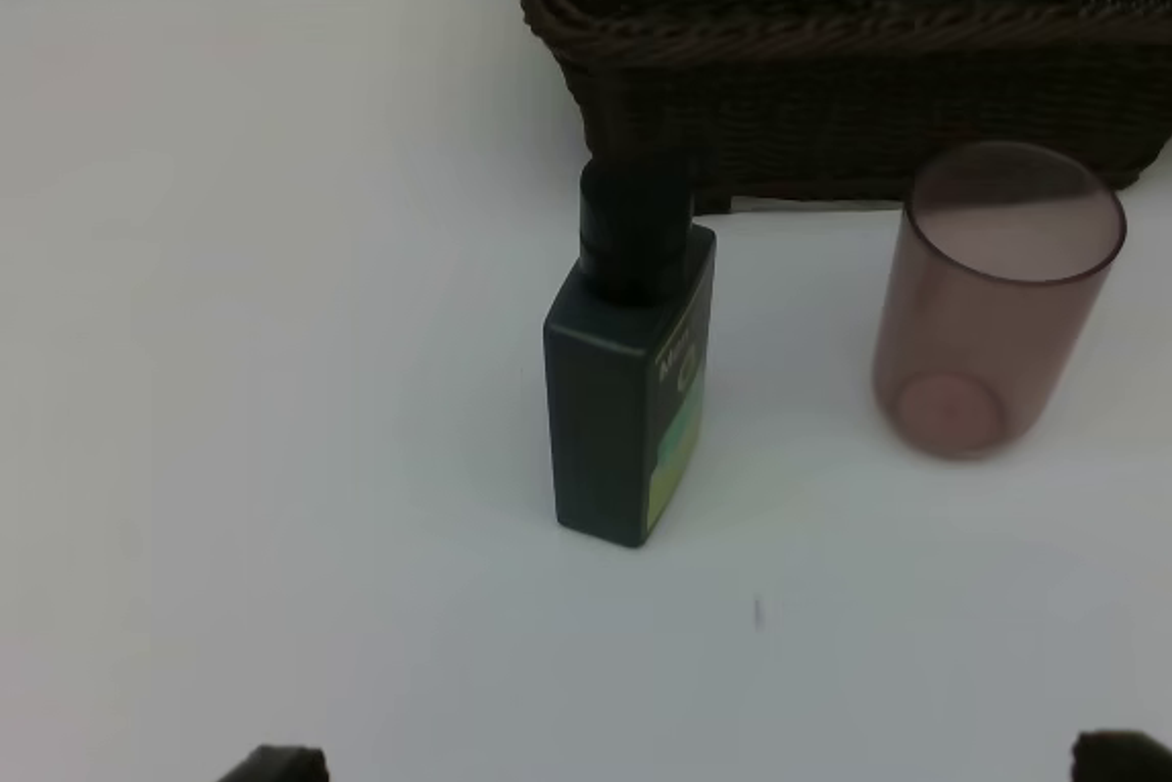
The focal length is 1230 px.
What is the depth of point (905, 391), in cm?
43.6
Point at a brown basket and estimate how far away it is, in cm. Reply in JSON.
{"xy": [813, 90], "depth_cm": 47.0}
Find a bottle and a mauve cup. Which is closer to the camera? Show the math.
Bottle: at (627, 317), depth ≈ 34.5 cm
Mauve cup: at (1009, 233), depth ≈ 41.5 cm
Comparison: 34.5 < 41.5
Closer to the camera: bottle
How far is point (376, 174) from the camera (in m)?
0.543
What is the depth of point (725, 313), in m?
0.497
